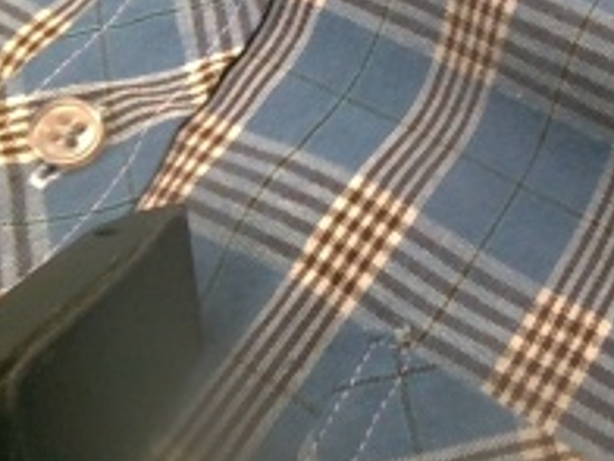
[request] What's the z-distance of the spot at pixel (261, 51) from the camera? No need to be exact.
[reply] About 13 cm.
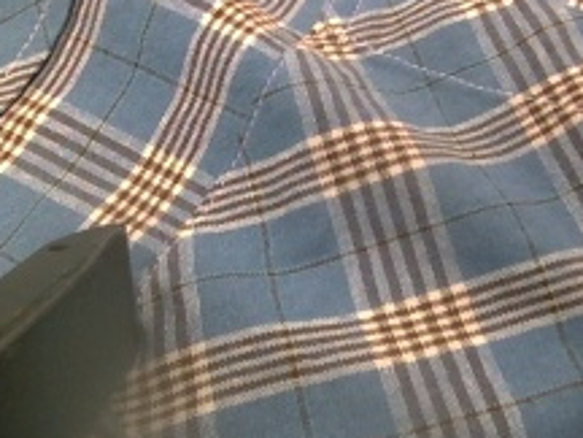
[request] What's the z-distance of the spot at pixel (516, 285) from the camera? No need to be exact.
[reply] About 10 cm.
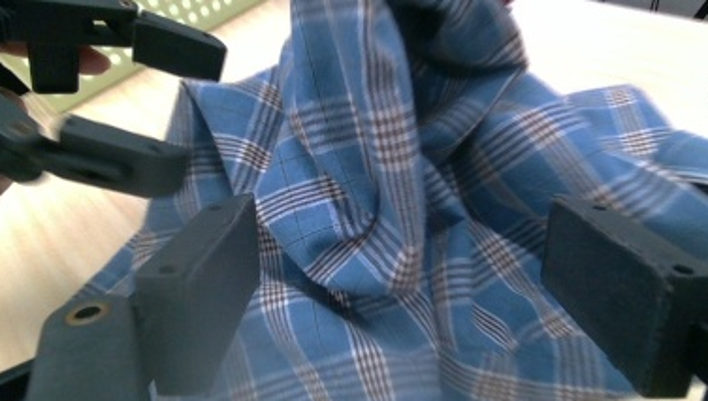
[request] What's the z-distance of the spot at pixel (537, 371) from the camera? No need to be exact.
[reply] About 17 cm.
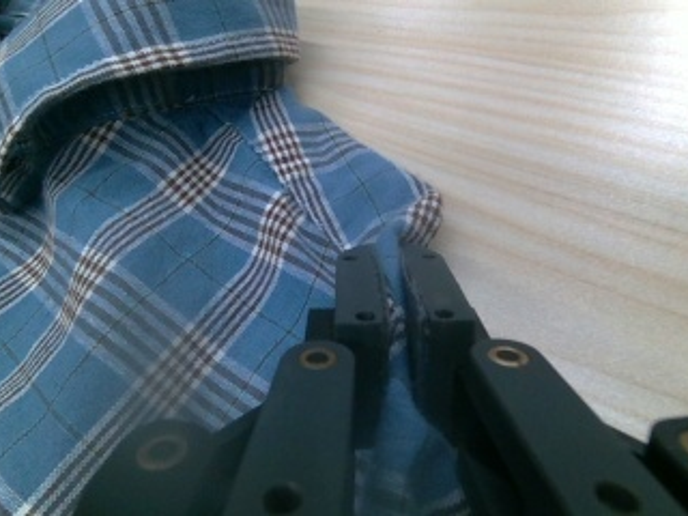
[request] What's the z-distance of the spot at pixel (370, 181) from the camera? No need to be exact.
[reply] About 12 cm.
